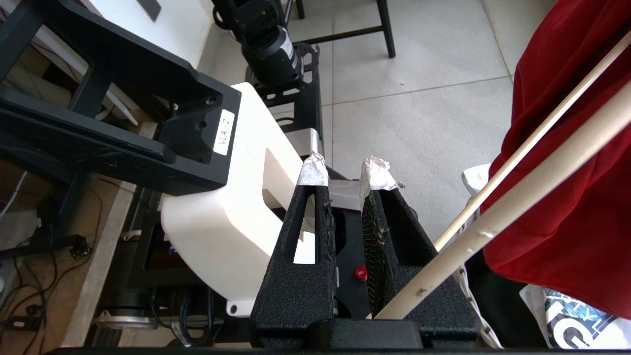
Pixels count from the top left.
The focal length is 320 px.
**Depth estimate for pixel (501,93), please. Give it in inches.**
41.4 inches

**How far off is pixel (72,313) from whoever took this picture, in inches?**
39.9 inches

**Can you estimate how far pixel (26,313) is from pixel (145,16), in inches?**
44.2 inches

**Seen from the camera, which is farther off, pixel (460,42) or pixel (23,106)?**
pixel (460,42)

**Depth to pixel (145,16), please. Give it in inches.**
46.8 inches

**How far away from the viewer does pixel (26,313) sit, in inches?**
41.6 inches

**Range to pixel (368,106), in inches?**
46.6 inches

